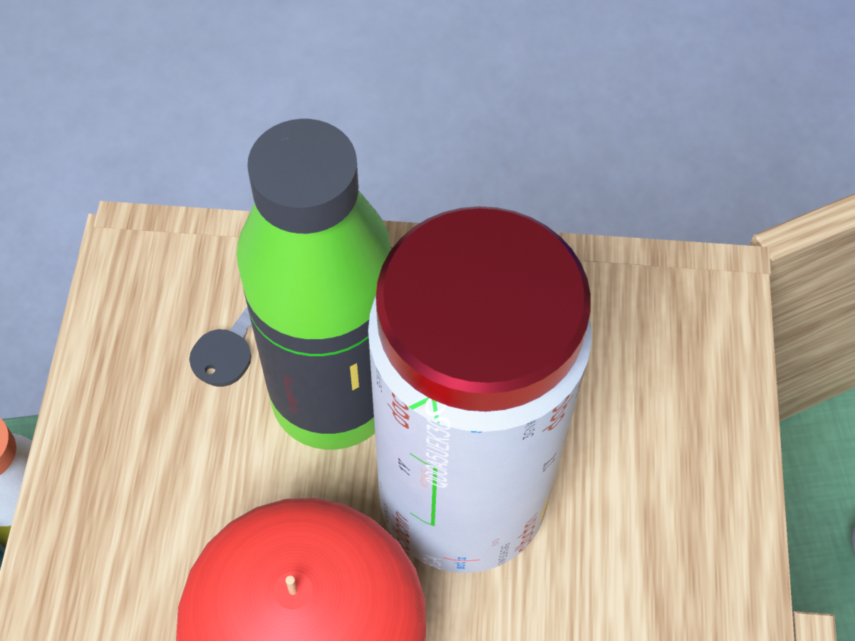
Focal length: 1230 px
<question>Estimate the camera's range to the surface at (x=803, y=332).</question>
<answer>59.5 cm</answer>
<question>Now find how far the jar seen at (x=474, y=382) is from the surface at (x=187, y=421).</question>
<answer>18.8 cm</answer>
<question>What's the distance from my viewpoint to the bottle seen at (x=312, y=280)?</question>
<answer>35.7 cm</answer>
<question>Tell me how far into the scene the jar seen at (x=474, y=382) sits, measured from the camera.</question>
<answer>30.5 cm</answer>
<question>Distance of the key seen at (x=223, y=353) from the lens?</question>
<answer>47.2 cm</answer>
